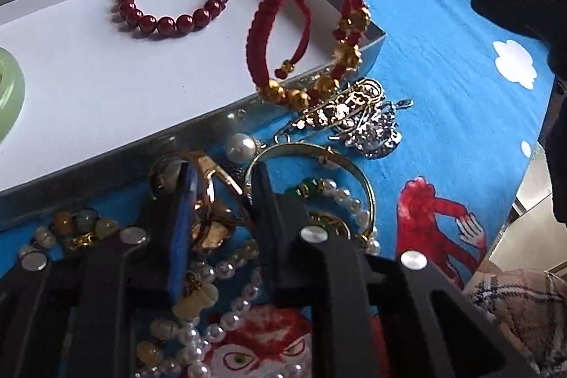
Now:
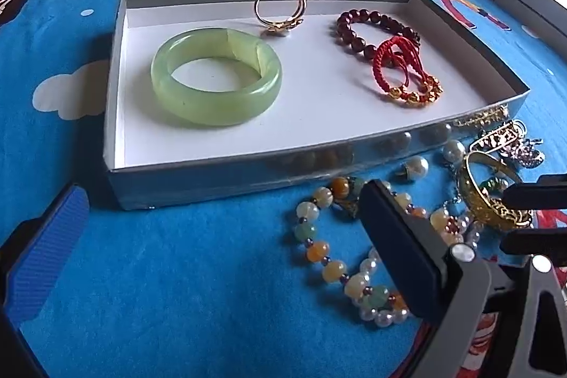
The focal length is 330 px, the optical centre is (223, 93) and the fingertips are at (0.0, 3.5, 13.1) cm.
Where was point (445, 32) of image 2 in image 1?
out of view
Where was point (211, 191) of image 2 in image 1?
out of view
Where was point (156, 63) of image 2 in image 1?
out of view
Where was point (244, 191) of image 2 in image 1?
out of view
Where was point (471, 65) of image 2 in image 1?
[308, 10]
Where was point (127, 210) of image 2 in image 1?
out of view
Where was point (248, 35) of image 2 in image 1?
out of view
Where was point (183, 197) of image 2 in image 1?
out of view
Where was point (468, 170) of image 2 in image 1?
[264, 172]
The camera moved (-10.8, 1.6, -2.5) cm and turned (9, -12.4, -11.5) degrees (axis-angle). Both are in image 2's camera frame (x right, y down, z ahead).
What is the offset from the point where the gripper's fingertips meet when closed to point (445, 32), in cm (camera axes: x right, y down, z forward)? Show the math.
In image 1: out of view, so can't triangulate
Estimated depth ≈ 26.0 cm
Right of the camera ≈ 21.2 cm
Down from the camera ≈ -5.8 cm
Offset = (right, down, depth) - fingertips = (21.2, -5.8, 26.0) - (0.0, 3.5, 13.1) = (21.2, -9.3, 12.9) cm
Between the fingers? no
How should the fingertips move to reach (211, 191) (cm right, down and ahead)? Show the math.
In image 1: out of view, so can't triangulate
Estimated depth ≈ 13.9 cm
Right of the camera ≈ -0.5 cm
Down from the camera ≈ 4.3 cm
Offset = (right, down, depth) - fingertips = (-0.5, 4.3, 13.9) - (0.0, 3.5, 13.1) = (-0.5, 0.8, 0.8) cm
Between the fingers? maybe
